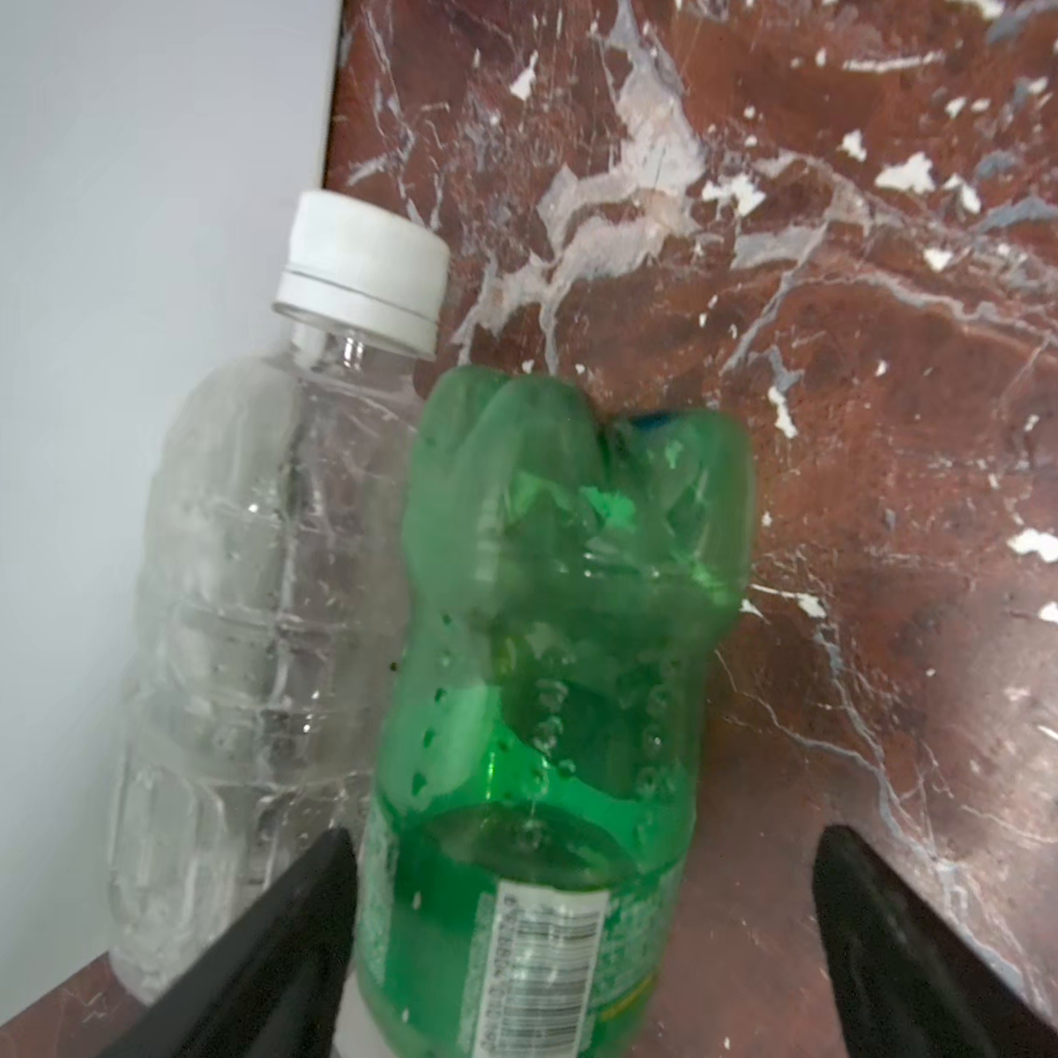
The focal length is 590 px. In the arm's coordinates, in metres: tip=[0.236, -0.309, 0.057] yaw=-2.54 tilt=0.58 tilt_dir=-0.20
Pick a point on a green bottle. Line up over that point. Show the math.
Green bottle: at (548, 642)
Going straight down, the gripper lands at: (581, 870)
Offset right in the image ~ -0.002 m
Offset up in the image ~ 0.036 m
Image right, in the arm's axes = (cos(yaw), sin(yaw)) = (cos(-2.54), sin(-2.54)) = (-0.824, -0.566)
Image up, in the arm's axes = (-sin(yaw), cos(yaw)) = (0.566, -0.824)
Move = offset right * image right + offset up * image up = -0.002 * (-0.824, -0.566) + 0.036 * (0.566, -0.824) = (0.022, -0.029) m
Goal = tip + move = (0.236, -0.309) + (0.022, -0.029) = (0.258, -0.338) m
Length of the move = sqrt(0.022**2 + (-0.029)**2) = 0.036 m
Already lined up (within 0.02 m)? 0.036 >= 0.02, so no
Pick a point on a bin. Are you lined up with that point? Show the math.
Bin: at (18, 367)
Going straight down, the gripper lands at: (581, 870)
Offset right in the image ~ -0.104 m
Offset up in the image ~ 0.079 m
Image right, in the arm's axes = (cos(yaw), sin(yaw)) = (cos(-2.54), sin(-2.54)) = (-0.824, -0.566)
Image up, in the arm's axes = (-sin(yaw), cos(yaw)) = (0.566, -0.824)
Move = offset right * image right + offset up * image up = -0.104 * (-0.824, -0.566) + 0.079 * (0.566, -0.824) = (0.130, -0.006) m
Goal = tip + move = (0.236, -0.309) + (0.130, -0.006) = (0.366, -0.315) m
Length of the move = sqrt(0.130**2 + (-0.006)**2) = 0.130 m
Lined up (within 0.02 m)? 0.130 >= 0.02, so no
